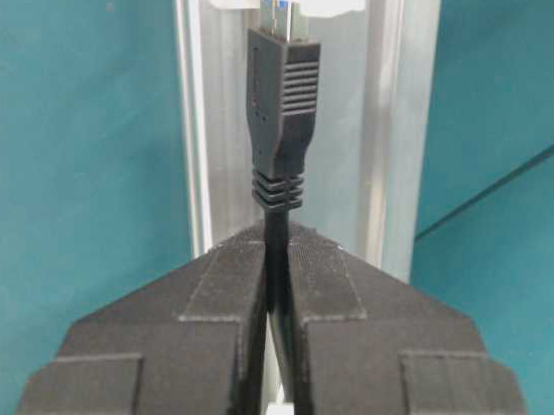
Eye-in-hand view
estimated depth of point [16, 105] ... 0.170 metres
camera-to-point [362, 129] distance ... 0.179 metres
depth at the silver rail at [405, 114] ... 0.170 metres
d(point [485, 304], the silver rail at [405, 114]) ... 0.108 metres
